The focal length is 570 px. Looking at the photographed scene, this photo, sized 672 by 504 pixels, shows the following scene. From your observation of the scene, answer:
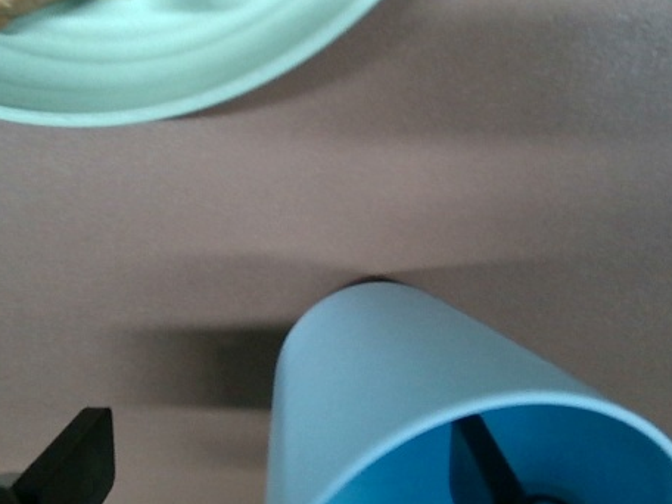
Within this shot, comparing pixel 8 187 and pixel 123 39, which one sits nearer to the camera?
pixel 123 39

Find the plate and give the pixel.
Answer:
(210, 30)

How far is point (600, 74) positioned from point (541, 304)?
0.217 ft

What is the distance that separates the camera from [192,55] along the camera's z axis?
0.137 metres

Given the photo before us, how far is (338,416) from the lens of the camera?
0.110m

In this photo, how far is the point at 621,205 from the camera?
160 mm

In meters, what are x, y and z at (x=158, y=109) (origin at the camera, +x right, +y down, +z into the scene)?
(-0.040, -0.032, 0.126)

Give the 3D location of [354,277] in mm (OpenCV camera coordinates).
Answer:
(5, 7, 169)

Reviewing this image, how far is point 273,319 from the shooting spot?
0.174 meters

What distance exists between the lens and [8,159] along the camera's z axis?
6.30 inches

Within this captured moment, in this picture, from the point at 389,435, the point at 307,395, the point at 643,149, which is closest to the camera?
the point at 389,435

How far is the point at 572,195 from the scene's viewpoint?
15.9cm

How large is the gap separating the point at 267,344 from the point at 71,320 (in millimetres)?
62

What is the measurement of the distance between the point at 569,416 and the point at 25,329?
0.529ft

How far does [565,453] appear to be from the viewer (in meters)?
0.150

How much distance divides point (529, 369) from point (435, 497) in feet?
0.221

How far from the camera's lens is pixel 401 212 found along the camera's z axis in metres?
0.162

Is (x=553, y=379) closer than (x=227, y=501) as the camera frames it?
Yes
